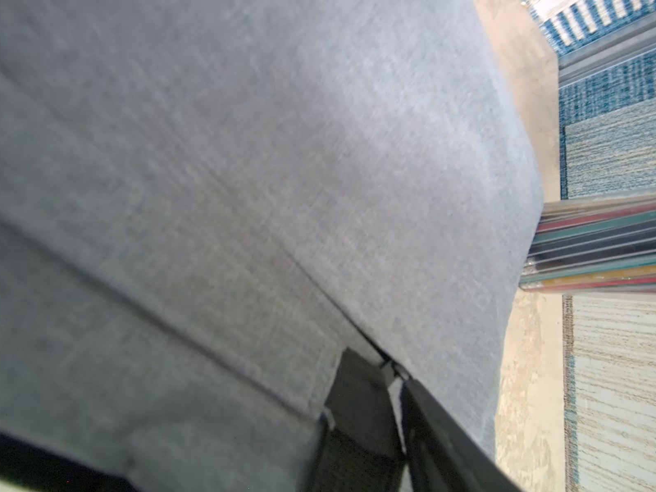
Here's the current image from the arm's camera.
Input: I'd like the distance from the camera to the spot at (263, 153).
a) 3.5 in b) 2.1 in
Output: a) 3.5 in
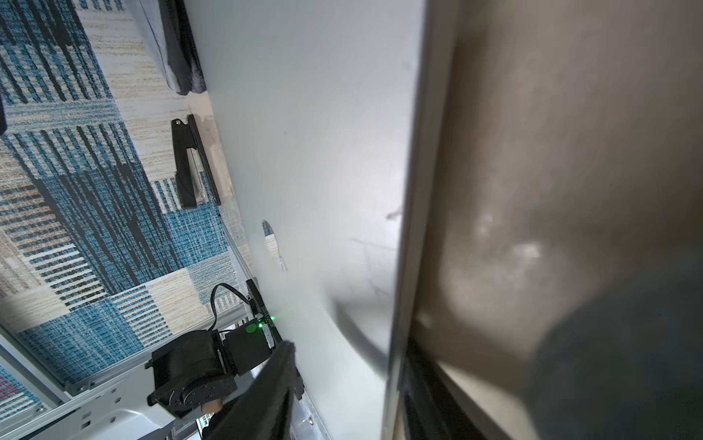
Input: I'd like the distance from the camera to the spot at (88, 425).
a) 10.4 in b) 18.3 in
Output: a) 10.4 in
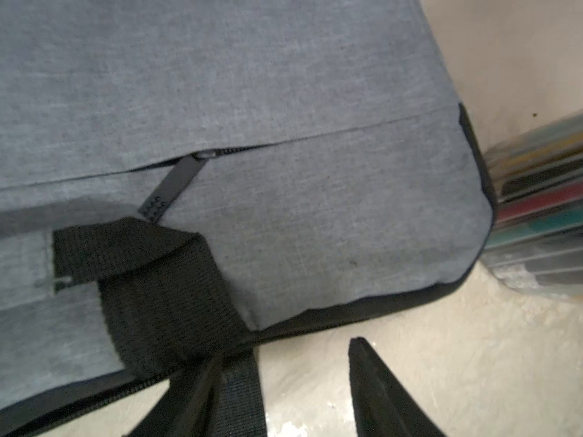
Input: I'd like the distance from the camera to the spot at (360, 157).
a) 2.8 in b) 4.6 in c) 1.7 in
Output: b) 4.6 in
